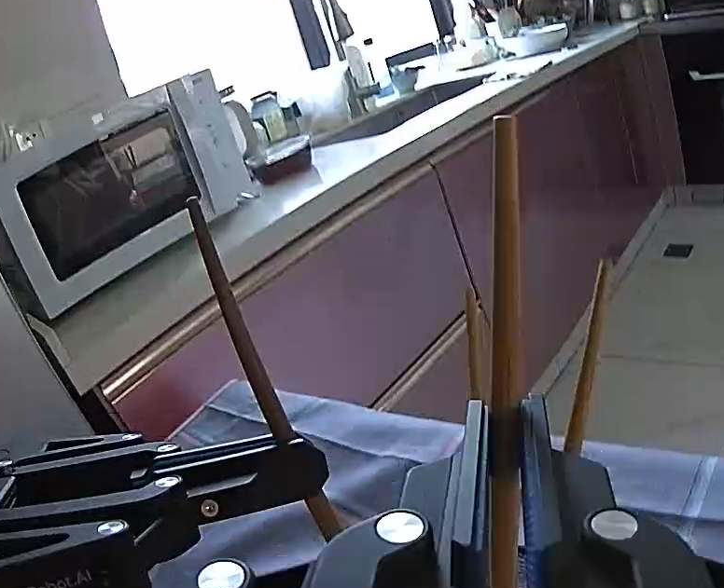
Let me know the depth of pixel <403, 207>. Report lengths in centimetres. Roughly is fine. Roughly 103 centimetres.
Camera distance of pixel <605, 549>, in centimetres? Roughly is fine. Approximately 7 centimetres.
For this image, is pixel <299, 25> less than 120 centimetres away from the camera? no
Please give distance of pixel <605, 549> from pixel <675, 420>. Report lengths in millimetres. approx 1378 millimetres
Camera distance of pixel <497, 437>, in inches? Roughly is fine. It's 5 inches away.
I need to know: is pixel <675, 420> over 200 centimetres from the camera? no
